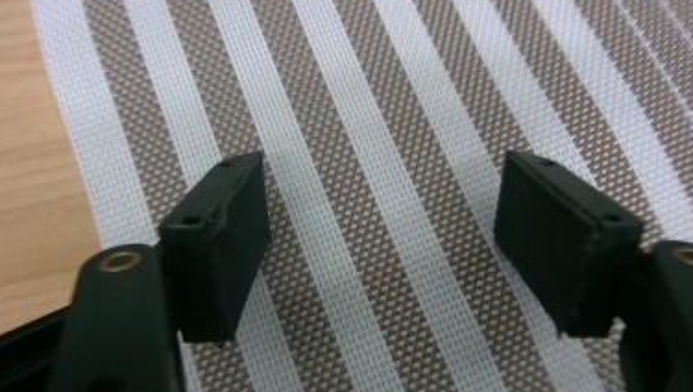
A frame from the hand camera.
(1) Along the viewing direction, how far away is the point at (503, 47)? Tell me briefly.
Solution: Depth: 117 millimetres.
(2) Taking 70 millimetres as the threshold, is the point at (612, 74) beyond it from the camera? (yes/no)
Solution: yes
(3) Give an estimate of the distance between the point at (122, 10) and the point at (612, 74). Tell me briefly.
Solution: Best guess: 152 millimetres.
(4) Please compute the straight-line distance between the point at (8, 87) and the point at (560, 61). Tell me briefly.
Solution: Approximately 161 millimetres.
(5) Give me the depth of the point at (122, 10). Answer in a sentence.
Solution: The depth is 125 millimetres.
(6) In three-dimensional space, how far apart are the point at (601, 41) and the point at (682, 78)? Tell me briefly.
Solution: Approximately 28 millimetres.
